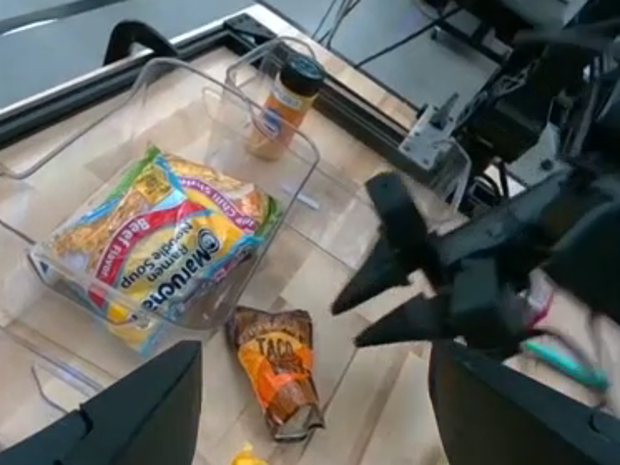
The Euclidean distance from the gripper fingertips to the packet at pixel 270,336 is 34.2 cm.
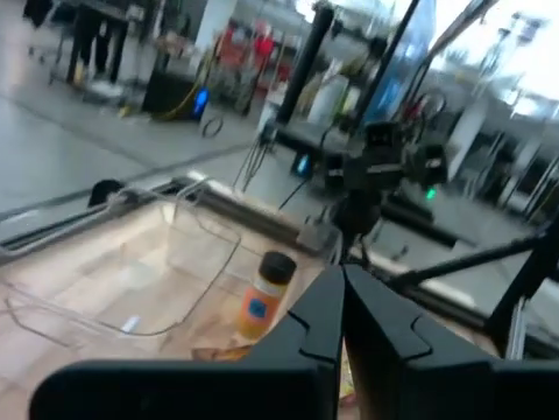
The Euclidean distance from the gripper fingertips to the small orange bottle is 36.7 cm.
